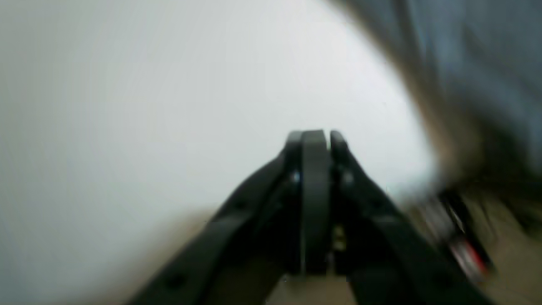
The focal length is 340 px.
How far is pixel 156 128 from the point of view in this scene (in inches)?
7.81

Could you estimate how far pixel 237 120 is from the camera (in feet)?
0.632

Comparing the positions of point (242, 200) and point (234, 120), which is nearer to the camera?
point (242, 200)

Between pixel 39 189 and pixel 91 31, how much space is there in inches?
3.67

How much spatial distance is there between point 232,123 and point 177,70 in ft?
0.137

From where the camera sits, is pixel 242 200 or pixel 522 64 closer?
pixel 242 200

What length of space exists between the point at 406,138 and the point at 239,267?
13.9 centimetres

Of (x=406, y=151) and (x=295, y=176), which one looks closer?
(x=295, y=176)

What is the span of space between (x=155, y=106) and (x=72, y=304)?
123 millimetres

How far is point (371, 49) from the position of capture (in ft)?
0.605

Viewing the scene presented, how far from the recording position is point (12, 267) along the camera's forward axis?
0.207m

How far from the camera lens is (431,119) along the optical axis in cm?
18.1

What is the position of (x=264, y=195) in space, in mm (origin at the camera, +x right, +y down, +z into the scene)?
(-2, 11, 90)

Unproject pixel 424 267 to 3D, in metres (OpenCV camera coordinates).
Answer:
(0.030, 0.022, 0.062)

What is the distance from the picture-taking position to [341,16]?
0.187 meters

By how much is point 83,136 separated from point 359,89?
15.6 centimetres

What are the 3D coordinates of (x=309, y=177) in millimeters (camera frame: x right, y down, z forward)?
(11, 7, 96)

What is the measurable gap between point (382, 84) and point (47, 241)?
20.8 cm

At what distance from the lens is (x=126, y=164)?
200 mm

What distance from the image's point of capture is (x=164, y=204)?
0.198 meters

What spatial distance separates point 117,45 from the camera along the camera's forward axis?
0.202 metres
